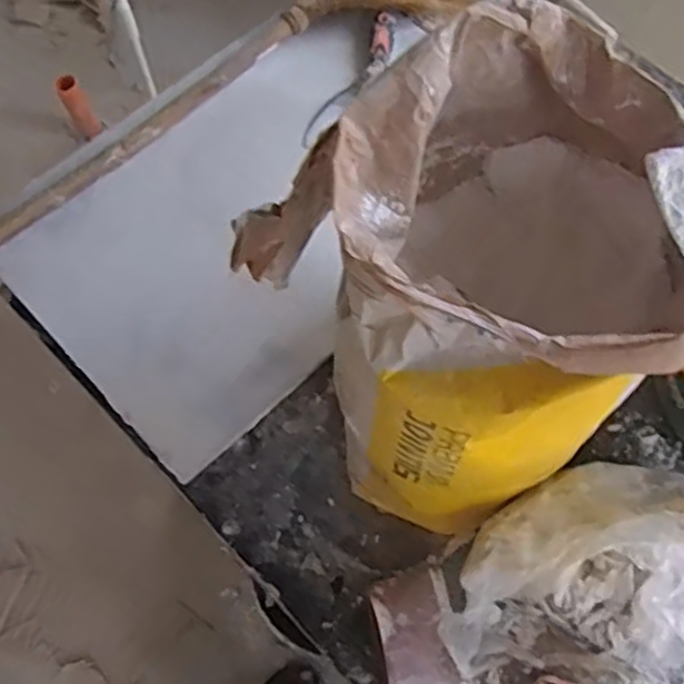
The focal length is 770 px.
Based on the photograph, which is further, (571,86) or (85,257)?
(85,257)

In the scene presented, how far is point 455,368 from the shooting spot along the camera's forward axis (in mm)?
555

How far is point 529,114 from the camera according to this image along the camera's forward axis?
666mm

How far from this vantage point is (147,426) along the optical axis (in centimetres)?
79.0

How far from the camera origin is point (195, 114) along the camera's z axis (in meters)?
0.95

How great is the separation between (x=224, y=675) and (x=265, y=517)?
2.750 ft

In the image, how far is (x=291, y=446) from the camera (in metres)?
0.79

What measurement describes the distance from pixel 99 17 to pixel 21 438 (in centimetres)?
114.4

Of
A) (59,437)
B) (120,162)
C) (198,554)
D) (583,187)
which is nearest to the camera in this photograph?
(583,187)

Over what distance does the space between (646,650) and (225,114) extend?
748mm

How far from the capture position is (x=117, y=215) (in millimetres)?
893

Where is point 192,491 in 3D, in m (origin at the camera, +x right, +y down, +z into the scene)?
(-0.149, 0.149, 0.772)

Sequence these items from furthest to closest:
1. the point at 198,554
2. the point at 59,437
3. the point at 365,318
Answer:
the point at 59,437
the point at 198,554
the point at 365,318

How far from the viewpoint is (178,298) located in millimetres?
856

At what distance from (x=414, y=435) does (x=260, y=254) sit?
0.19m

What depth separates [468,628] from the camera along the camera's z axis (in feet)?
2.07

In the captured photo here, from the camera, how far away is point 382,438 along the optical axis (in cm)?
64.5

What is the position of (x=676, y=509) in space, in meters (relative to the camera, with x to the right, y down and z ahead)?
(0.305, 0.153, 0.685)

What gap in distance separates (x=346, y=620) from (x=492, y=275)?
351 mm

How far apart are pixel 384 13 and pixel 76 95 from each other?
1.16m

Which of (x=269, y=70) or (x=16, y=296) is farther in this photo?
(x=269, y=70)

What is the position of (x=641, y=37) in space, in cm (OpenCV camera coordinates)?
(70.7, -71.9, 181.8)

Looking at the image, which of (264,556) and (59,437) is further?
(59,437)
